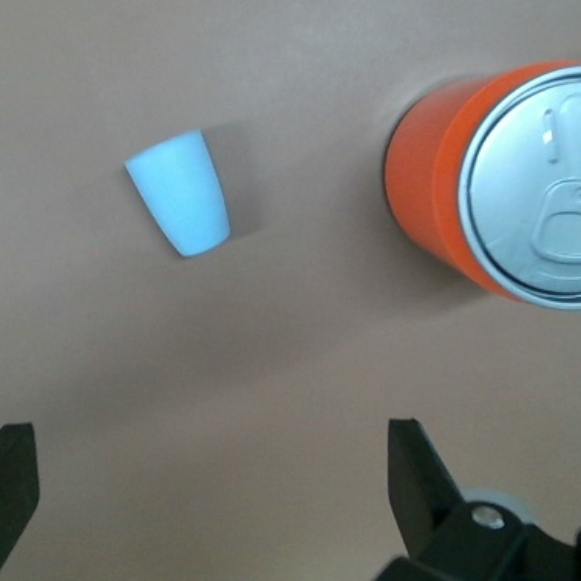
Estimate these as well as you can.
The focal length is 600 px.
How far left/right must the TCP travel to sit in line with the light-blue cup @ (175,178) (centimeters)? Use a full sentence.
Laterally, the light-blue cup @ (175,178) lies away from the gripper tips by 5.5 cm left.
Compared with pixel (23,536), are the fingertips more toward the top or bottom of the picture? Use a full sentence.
The fingertips are closer to the top edge than pixel (23,536).
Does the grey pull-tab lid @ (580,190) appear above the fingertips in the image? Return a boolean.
True.
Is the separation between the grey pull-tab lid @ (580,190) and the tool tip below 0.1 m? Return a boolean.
False
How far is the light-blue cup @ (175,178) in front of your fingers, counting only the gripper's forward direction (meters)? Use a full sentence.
Along where the gripper points, the separation between its tips and the light-blue cup @ (175,178) is 0.386 m.
